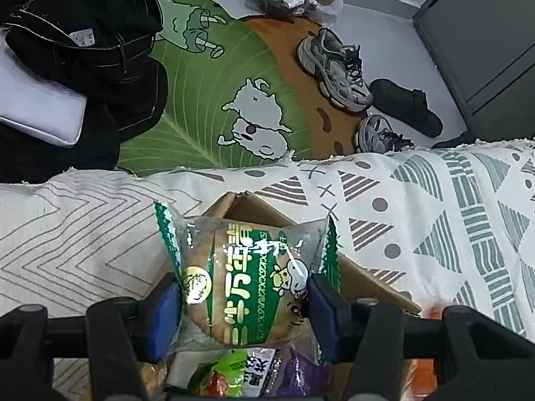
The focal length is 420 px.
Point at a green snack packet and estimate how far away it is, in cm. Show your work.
Location: (242, 273)
Opposite edges: (246, 222), (249, 346)
Size in the image = √((249 - 246)² + (346 - 222)²) = 124 px
True size ≈ 4.5 cm
Distance = focal length × true size / size in the image = 420 × 4.5 / 124 = 15.2 cm
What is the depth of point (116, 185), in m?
0.301
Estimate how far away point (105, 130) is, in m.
0.761
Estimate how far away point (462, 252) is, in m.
0.409
